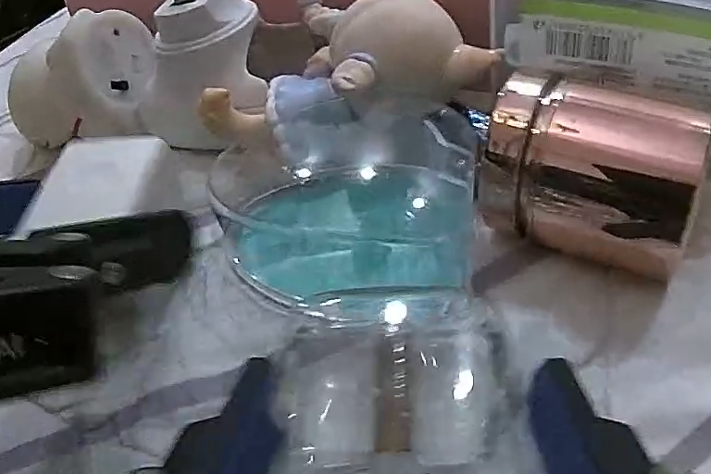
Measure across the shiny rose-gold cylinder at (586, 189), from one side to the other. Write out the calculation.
True size ≈ 4.1 cm
Edges: (570, 254), (613, 89)
Apparent size = √((613 − 570)² + (254 − 89)²) = 171 px
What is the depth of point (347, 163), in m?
0.154
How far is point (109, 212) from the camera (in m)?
0.135
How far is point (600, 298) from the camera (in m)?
0.133
